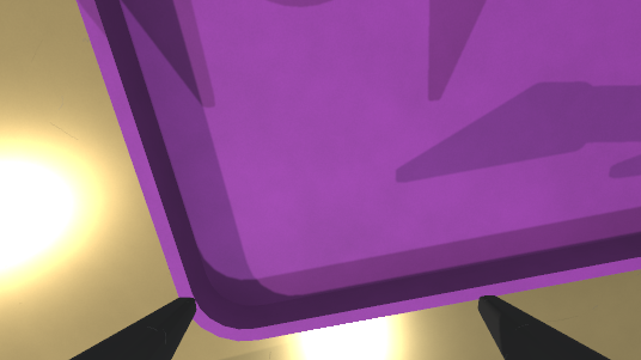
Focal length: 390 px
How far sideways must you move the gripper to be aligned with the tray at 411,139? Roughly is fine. 4 cm right.
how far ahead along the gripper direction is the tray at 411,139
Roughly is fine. 8 cm or so.
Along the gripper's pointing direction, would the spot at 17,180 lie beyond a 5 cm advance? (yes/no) yes
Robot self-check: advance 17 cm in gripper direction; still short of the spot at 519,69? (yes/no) no
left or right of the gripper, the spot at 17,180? Easy: left.
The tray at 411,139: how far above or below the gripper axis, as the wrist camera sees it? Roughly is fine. A correction of 4 cm up.
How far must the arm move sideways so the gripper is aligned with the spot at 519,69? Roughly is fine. For the spot at 519,69: 9 cm right.
